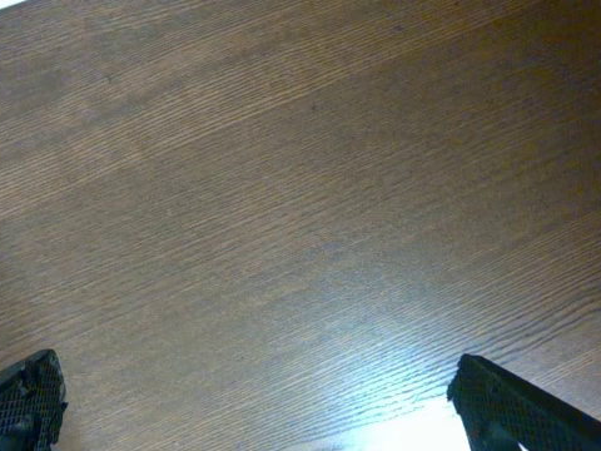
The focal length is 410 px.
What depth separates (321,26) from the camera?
343 mm

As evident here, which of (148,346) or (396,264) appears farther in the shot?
(396,264)

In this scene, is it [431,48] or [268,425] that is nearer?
[268,425]

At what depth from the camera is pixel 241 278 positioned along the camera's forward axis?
0.32m

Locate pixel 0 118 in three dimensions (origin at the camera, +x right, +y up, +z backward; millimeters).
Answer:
(-230, 83, -287)

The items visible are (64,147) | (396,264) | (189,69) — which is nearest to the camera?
(64,147)

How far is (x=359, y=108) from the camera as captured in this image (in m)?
0.35

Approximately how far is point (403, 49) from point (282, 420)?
324 millimetres

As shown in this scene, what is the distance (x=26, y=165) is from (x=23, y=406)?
0.915ft

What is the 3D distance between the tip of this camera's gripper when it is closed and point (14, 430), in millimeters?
50

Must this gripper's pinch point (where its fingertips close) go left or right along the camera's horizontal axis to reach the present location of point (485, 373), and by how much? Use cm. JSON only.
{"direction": "right", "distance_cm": 4.8}

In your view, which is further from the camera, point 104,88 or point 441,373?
point 441,373

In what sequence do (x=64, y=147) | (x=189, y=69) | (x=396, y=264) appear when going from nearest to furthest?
(x=64, y=147) < (x=189, y=69) < (x=396, y=264)

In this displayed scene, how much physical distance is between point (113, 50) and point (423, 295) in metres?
0.32

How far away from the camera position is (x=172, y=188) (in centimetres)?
31.2

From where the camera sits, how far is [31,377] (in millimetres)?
77

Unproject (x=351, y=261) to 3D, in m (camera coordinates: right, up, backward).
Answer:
(0.040, -0.029, -0.339)

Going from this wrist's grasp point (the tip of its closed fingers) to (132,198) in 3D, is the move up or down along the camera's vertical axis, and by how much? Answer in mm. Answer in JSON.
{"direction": "up", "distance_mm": 56}

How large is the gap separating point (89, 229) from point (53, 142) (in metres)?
0.07

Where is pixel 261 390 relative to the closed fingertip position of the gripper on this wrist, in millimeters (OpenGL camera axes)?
(-21, -95, -225)

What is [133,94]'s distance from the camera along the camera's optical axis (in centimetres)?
30.9

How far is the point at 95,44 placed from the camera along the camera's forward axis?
0.998 feet

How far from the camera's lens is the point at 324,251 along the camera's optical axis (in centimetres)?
33.5

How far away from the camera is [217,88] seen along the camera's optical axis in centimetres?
32.3

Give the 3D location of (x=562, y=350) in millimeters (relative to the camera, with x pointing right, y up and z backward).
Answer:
(226, -108, -375)

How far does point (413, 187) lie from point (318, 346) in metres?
0.15

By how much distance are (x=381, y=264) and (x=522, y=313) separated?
0.13 metres
